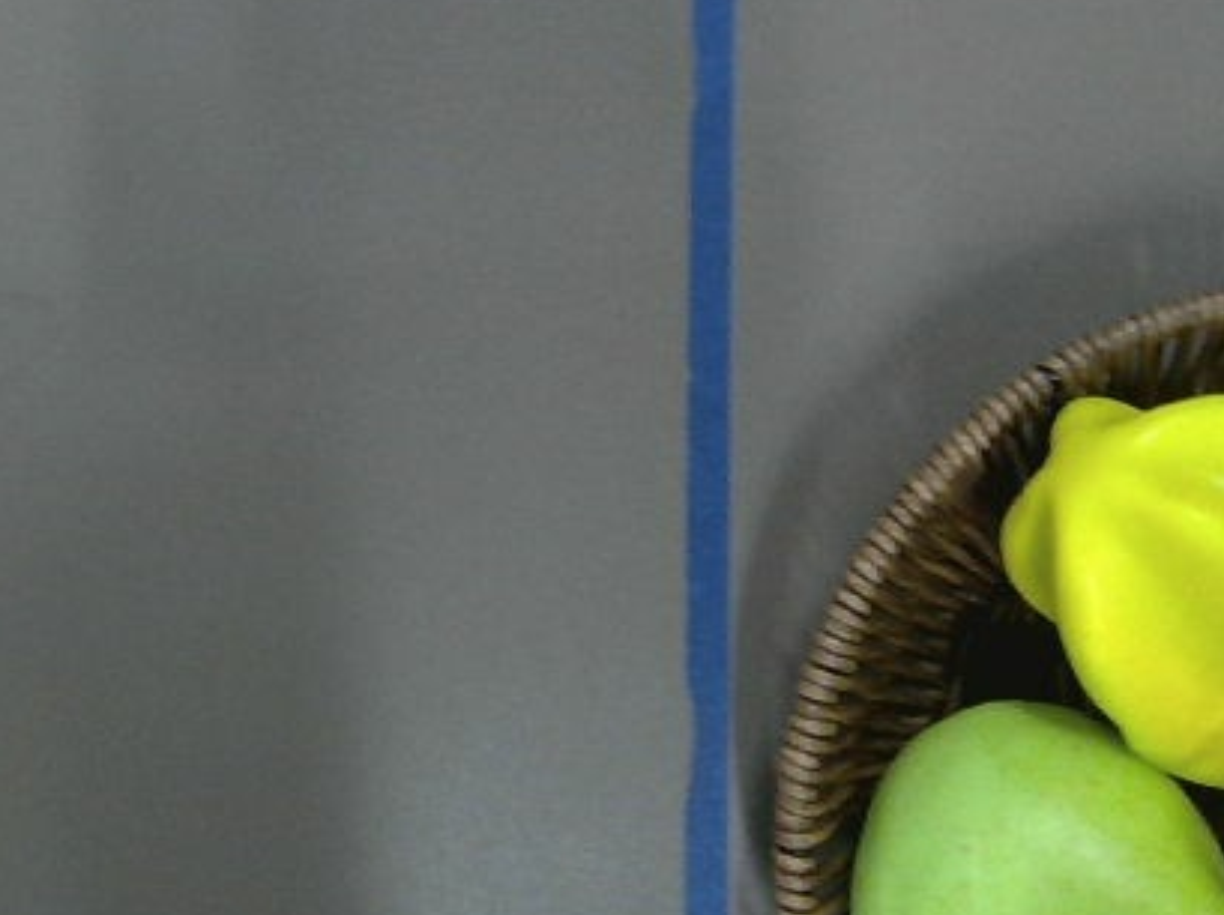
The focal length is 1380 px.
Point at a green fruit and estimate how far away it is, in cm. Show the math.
Pixel: (1030, 865)
Opposite edges: (860, 843), (1216, 843)
Size in the image = 1216 - 860 = 356 px
Real size ~ 6.4 cm
Depth = focal length * real size / size in the image = 1380 * 6.4 / 356 = 24.8 cm
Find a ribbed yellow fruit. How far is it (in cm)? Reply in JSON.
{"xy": [1210, 581], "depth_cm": 25.2}
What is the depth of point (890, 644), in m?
0.292
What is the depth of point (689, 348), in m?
0.330
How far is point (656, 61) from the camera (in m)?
0.334
